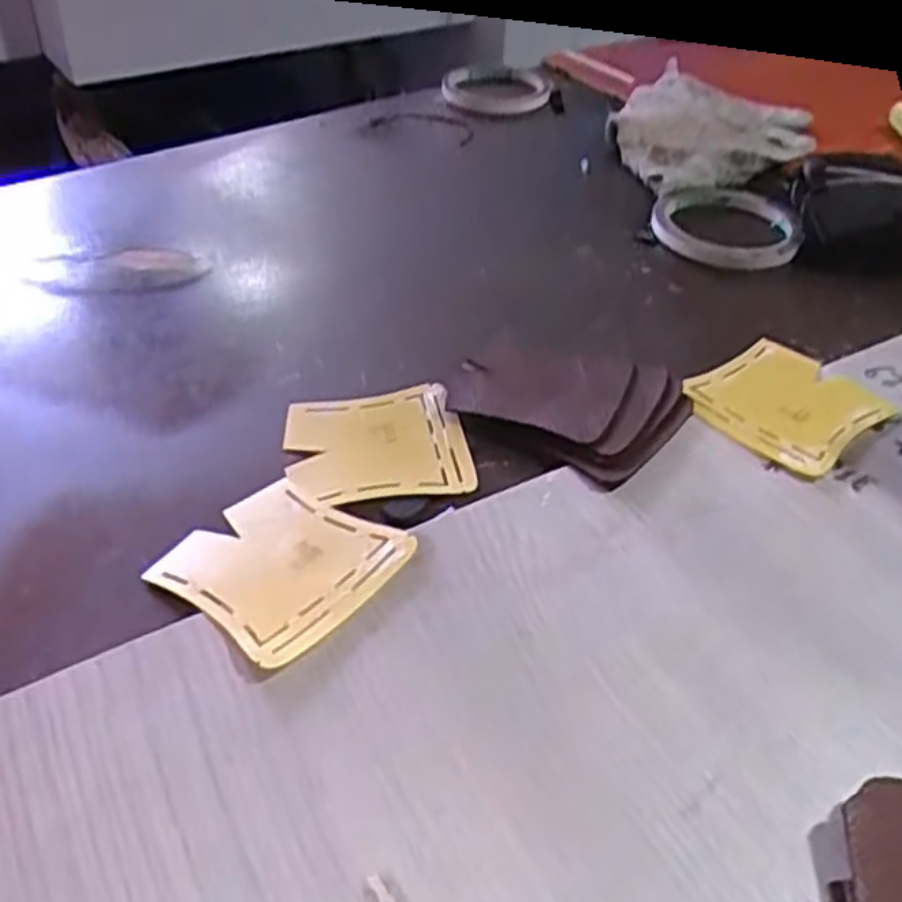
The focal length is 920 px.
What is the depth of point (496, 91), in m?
0.719
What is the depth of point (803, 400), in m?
0.429
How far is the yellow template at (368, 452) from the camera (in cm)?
40.2
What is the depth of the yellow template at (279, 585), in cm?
35.2
